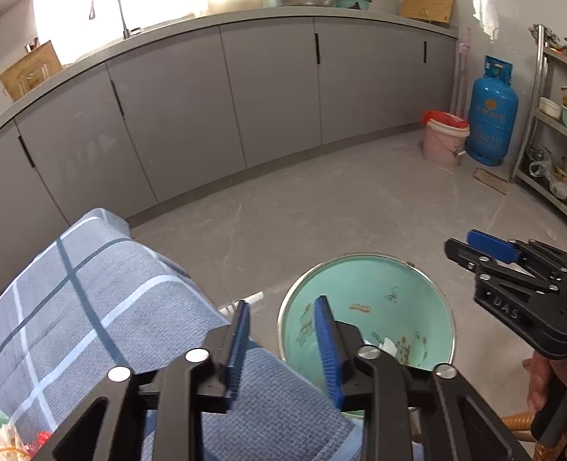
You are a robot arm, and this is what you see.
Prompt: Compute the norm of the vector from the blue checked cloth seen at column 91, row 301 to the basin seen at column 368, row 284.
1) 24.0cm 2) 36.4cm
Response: 2

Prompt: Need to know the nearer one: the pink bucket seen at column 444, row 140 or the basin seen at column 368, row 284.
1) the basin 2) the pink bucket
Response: 1

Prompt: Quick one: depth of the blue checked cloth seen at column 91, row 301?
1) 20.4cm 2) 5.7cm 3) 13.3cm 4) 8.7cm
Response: 1

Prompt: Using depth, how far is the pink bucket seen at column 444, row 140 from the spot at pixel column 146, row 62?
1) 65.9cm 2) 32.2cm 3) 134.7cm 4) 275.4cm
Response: 3

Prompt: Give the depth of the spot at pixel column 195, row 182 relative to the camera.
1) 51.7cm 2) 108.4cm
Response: 2

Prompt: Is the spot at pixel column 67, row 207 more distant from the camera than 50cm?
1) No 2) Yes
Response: 2

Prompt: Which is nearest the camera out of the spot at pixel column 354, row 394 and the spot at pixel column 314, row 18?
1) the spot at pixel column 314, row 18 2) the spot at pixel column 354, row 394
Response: 2

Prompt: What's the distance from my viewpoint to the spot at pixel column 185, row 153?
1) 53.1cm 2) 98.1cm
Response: 2

